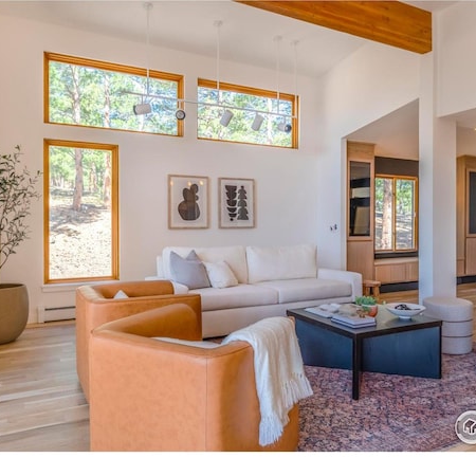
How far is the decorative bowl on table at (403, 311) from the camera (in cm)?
294.3
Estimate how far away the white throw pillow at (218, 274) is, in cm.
420.7
